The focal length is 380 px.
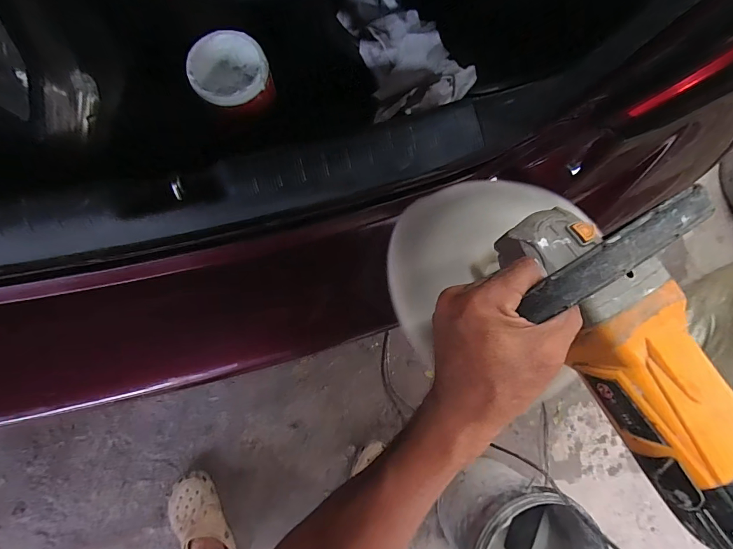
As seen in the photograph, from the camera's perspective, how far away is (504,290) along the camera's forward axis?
229 mm

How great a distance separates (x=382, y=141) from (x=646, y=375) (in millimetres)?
310

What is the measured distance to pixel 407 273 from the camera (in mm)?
371

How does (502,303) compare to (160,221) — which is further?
(160,221)

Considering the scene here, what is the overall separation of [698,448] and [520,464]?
991 millimetres

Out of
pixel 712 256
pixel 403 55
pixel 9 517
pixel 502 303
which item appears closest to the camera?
pixel 502 303

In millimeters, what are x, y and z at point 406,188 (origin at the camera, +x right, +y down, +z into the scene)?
(46, -99, 433)

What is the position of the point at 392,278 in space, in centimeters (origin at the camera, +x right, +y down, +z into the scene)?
(2.6, 0.4, 37.4)

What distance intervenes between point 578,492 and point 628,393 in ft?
3.517

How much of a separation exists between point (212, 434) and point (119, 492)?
24.9cm

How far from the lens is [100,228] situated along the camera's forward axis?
36.3 centimetres

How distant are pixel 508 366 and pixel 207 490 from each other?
0.986 metres

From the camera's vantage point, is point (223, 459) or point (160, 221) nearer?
point (160, 221)

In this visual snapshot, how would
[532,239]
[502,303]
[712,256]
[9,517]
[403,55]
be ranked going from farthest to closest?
[712,256]
[9,517]
[403,55]
[532,239]
[502,303]

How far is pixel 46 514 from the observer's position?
91.2 cm

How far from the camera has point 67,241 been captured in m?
0.360

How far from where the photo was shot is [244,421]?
1005 mm

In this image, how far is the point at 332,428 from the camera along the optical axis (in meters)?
1.040

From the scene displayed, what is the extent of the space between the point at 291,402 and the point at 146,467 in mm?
383

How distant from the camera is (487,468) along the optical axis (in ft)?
3.253

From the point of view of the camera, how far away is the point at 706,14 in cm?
26.9

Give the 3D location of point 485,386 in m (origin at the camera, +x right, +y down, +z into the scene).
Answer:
(0.072, 0.068, 0.228)
